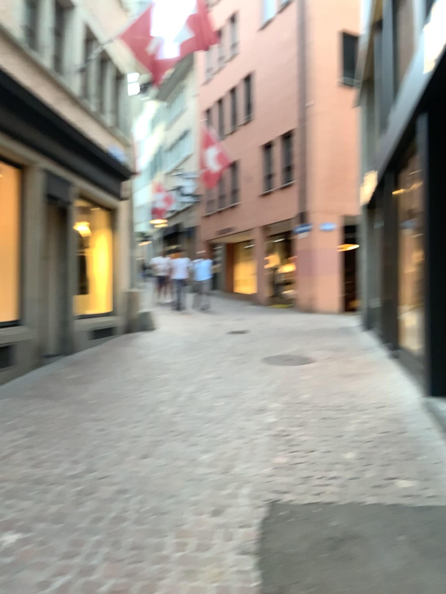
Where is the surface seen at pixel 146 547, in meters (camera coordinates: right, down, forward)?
(-0.35, 1.21, 2.34)

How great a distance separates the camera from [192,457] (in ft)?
11.3

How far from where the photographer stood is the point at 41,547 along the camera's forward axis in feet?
7.79

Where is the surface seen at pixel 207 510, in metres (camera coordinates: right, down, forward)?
(-0.08, 1.18, 2.68)

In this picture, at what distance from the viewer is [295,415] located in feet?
14.3

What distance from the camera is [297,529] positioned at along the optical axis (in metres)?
2.49

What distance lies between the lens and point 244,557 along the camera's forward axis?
7.39 feet

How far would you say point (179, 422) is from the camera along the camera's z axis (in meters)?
4.24

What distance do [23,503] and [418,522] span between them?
2.14 m

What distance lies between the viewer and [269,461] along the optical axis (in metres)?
3.35

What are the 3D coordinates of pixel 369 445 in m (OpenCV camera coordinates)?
(1.06, 1.12, 3.60)

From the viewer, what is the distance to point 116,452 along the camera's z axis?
3.56 metres

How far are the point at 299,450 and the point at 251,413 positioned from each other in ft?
3.20

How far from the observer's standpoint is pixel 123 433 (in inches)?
156

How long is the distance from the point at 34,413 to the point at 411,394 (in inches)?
139
